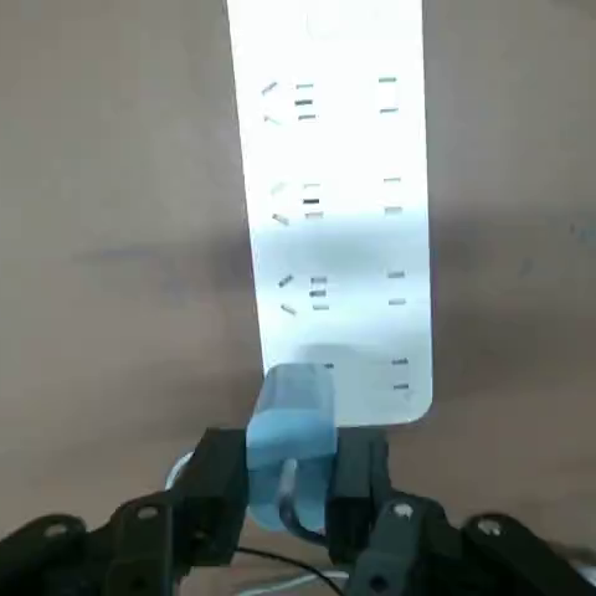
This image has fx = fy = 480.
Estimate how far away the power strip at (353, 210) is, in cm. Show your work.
True span ≈ 8.3 cm
Opposite edges: (248, 214), (426, 208)
Span in the image = √((426 − 248)² + (214 − 208)²) = 178 px
Depth = focal length × true span / span in the image = 480 × 8.3 / 178 = 22.4 cm
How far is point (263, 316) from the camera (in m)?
0.232
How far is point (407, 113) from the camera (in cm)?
21.5
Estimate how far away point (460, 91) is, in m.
0.222
